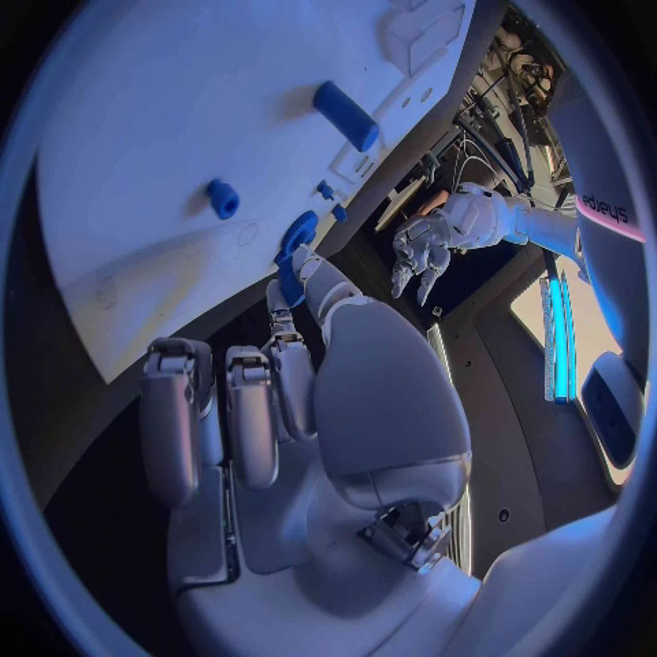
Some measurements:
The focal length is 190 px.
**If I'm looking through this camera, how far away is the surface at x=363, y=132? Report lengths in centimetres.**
7.0 cm

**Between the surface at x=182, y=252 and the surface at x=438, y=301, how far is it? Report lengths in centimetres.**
324.1 cm

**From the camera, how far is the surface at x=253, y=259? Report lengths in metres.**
0.207 m

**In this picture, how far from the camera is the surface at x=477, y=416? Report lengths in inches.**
48.2 in

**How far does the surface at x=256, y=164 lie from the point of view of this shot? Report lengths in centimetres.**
8.9 cm

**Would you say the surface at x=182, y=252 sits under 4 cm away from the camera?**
no

